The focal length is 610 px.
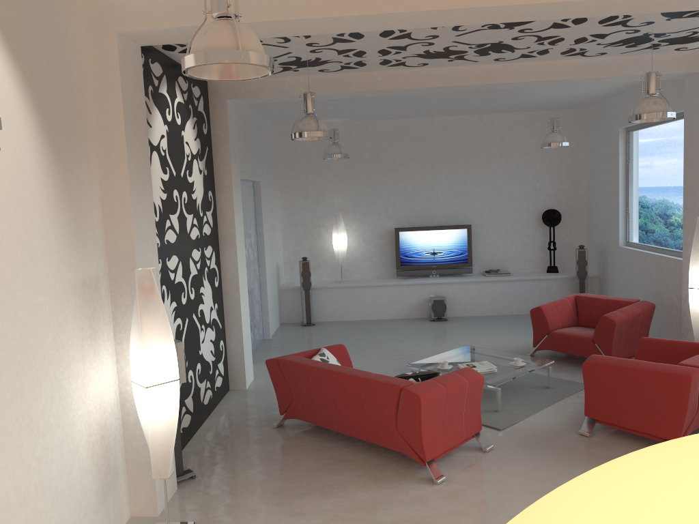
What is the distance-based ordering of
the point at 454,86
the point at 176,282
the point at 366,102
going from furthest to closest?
the point at 366,102, the point at 454,86, the point at 176,282

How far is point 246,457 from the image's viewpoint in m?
5.16

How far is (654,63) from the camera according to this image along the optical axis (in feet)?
21.0

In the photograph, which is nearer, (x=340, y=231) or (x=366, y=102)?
(x=366, y=102)

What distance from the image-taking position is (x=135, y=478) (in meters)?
4.23

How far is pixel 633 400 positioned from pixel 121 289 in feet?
13.4

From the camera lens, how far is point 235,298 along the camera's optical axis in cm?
692

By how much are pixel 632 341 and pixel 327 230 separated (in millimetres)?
5648

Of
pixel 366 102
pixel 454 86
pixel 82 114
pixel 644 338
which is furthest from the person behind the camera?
pixel 366 102

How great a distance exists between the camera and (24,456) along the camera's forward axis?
3.07m

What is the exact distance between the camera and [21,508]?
302cm

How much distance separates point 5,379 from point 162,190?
2.53 metres

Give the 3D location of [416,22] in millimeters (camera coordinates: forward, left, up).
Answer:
(4047, -450, 1600)

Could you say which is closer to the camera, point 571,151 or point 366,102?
point 366,102

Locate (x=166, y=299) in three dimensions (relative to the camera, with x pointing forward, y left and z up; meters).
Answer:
(5.14, 1.55, -0.32)

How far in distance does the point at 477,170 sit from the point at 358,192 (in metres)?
2.17

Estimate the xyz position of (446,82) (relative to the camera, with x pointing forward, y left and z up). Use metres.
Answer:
(6.54, -1.05, 1.94)

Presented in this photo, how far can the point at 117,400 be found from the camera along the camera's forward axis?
4142 mm

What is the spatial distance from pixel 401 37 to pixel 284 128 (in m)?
6.00

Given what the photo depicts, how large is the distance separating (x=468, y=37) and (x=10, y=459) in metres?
4.63

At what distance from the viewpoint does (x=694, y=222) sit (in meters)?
6.70

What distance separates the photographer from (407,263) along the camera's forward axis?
1084 cm

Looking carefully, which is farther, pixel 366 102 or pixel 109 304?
pixel 366 102
